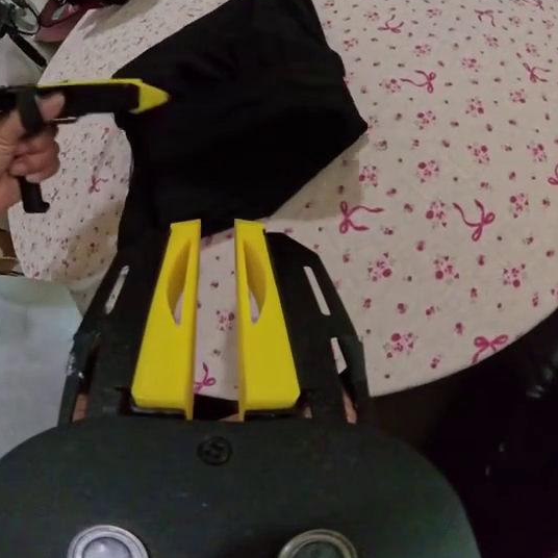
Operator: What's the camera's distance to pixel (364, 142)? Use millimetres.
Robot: It's 211 millimetres away.
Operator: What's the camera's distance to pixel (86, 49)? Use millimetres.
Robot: It's 423 millimetres away.
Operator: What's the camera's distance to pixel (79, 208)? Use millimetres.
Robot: It's 305 millimetres away.
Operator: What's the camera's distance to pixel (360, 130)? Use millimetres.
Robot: It's 205 millimetres away.
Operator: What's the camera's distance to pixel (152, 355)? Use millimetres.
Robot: It's 67 millimetres away.
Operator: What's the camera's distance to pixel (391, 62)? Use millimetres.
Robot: It's 211 millimetres away.
